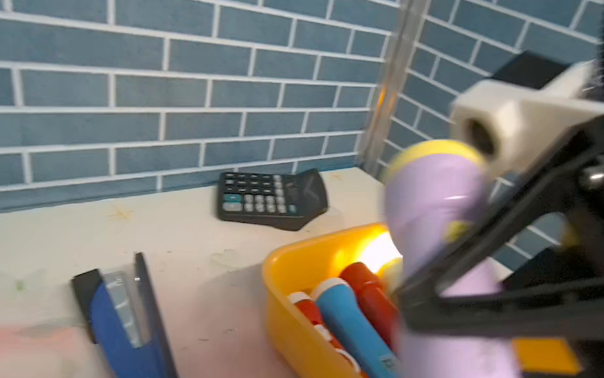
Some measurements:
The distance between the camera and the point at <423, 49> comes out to 756 millimetres.
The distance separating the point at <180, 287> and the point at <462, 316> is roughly 357 millimetres.
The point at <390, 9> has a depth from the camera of 742 millimetres.
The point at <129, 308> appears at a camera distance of 356 millimetres.
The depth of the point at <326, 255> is 434 millimetres.
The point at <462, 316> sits 121 millimetres from the camera.
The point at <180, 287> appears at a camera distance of 433 millimetres.
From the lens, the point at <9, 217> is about 470 millimetres away.
